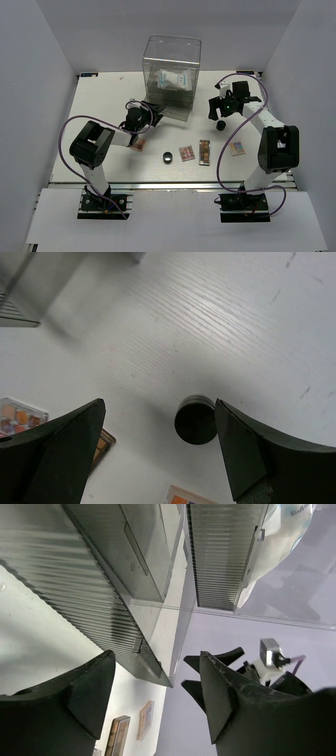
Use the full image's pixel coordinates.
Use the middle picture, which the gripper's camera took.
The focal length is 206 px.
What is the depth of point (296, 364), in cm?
21.2
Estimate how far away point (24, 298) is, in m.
0.246
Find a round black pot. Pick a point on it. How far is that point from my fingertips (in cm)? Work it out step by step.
Where the fingertips would meet: pixel (159, 403), depth ≈ 14.9 cm
Round black pot: pixel (195, 421), depth ≈ 20.5 cm
Forward = object depth - fingertip depth = 20.5 - 14.9 = 5.6 cm
Right of the fingertips ≈ 3.4 cm
Down from the fingertips ≈ 2.4 cm
Straight-line distance = √(forward² + right² + down²) = √(5.6² + 3.4² + 2.4²) = 7.0 cm
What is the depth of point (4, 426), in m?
0.279
